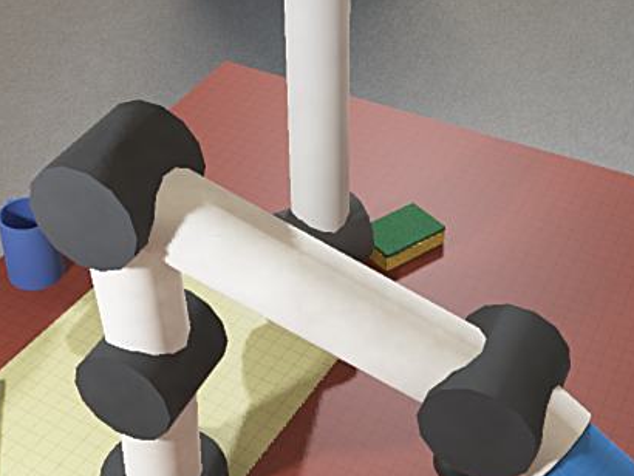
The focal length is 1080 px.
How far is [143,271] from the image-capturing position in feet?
2.979

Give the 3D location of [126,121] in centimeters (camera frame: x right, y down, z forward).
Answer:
(-15.6, -9.5, 88.3)

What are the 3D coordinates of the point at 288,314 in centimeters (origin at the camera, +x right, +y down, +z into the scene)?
(-2.3, 6.2, 87.2)

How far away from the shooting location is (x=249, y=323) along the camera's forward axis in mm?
1345

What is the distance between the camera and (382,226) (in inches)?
57.50

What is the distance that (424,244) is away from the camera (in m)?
1.453

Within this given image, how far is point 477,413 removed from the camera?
2.794ft

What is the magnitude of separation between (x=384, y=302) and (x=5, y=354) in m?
0.608

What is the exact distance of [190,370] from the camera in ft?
3.238

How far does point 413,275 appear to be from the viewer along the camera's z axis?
1427mm

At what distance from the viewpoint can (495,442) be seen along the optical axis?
862 mm

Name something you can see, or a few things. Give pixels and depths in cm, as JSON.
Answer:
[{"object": "mug", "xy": [27, 248], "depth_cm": 134.2}, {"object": "sponge", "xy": [404, 235], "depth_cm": 144.6}]
